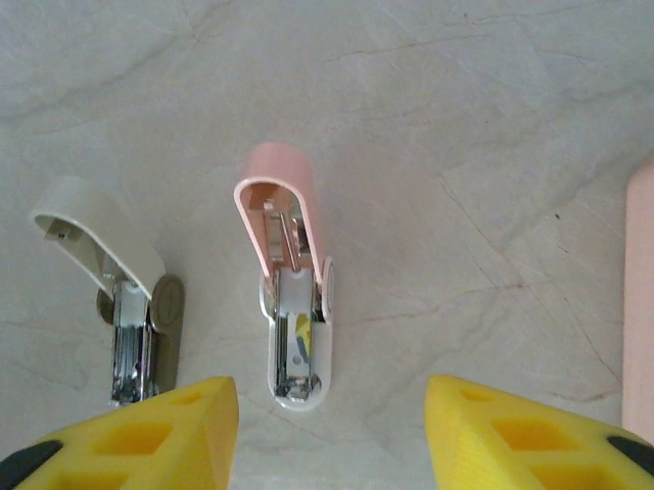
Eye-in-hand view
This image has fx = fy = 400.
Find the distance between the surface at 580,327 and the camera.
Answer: roughly 16.5 cm
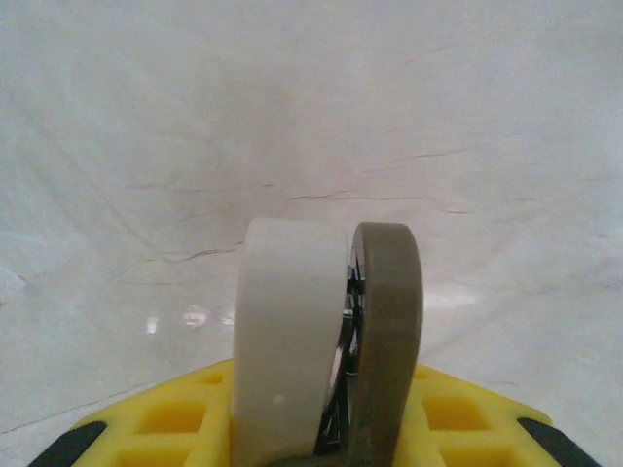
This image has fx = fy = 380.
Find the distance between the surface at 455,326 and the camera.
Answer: roughly 16.0 cm
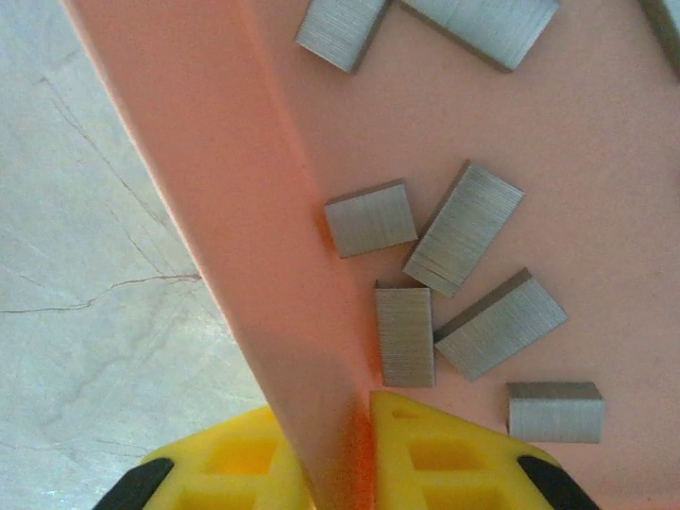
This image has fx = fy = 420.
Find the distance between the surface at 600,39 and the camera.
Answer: roughly 7.6 cm
